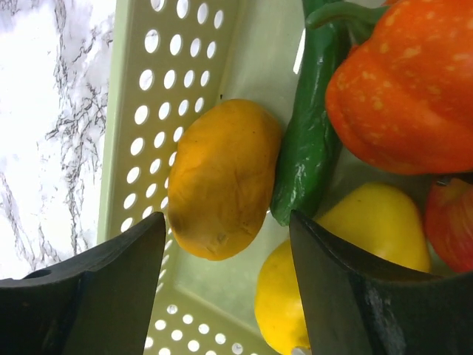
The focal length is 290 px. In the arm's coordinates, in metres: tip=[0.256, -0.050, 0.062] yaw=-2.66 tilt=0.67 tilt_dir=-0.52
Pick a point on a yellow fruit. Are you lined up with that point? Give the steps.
Yellow fruit: at (222, 170)
Going straight down, the gripper lands at: (226, 217)
Gap right in the image ≈ 0.004 m
Gap up in the image ≈ 0.029 m
Image right, in the arm's axes = (cos(yaw), sin(yaw)) = (cos(-2.66), sin(-2.66)) = (-0.886, -0.463)
Image up, in the arm's axes = (-sin(yaw), cos(yaw)) = (0.463, -0.886)
Move = gap right * image right + gap up * image up = 0.004 * (-0.886, -0.463) + 0.029 * (0.463, -0.886) = (0.010, -0.028) m
Goal = tip + move = (0.256, -0.050) + (0.010, -0.028) = (0.266, -0.078) m
Length of the move = sqrt(0.010^2 + (-0.028)^2) = 0.030 m
Lined up (within 0.02 m)? 0.030 >= 0.02, so no
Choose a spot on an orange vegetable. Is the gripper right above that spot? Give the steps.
Orange vegetable: at (400, 101)
Going straight down, the gripper lands at: (226, 217)
Gap right in the image ≈ 0.070 m
Gap up in the image ≈ 0.060 m
Image right, in the arm's axes = (cos(yaw), sin(yaw)) = (cos(-2.66), sin(-2.66)) = (-0.886, -0.463)
Image up, in the arm's axes = (-sin(yaw), cos(yaw)) = (0.463, -0.886)
Move = gap right * image right + gap up * image up = 0.070 * (-0.886, -0.463) + 0.060 * (0.463, -0.886) = (-0.034, -0.086) m
Goal = tip + move = (0.256, -0.050) + (-0.034, -0.086) = (0.222, -0.136) m
Length of the move = sqrt((-0.034)^2 + (-0.086)^2) = 0.092 m
Lined up (within 0.02 m)? 0.092 >= 0.02, so no
